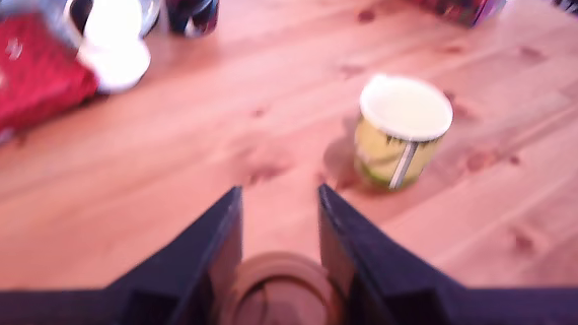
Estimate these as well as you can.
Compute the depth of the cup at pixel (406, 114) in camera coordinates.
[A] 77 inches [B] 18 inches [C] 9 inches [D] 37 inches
B
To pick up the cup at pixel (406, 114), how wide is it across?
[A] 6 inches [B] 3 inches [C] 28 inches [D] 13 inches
B
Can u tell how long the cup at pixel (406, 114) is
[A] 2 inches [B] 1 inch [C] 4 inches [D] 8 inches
C
